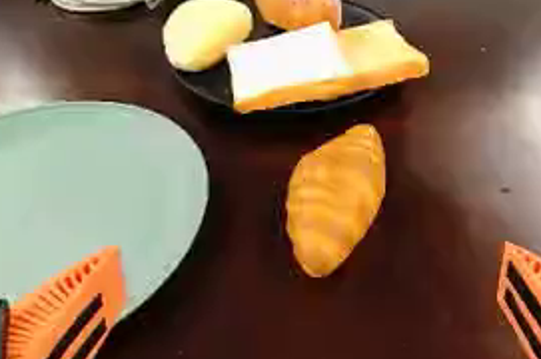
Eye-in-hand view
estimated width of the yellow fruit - 67 mm
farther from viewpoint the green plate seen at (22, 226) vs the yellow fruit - The yellow fruit
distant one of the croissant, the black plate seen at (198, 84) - The black plate
